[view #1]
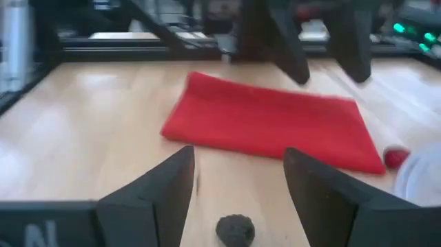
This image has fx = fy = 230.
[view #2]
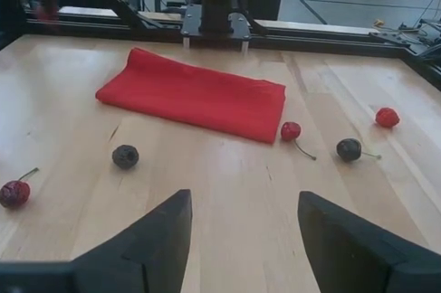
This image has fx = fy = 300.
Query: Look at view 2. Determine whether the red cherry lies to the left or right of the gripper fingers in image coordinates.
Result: left
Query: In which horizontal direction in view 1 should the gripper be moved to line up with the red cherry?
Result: right
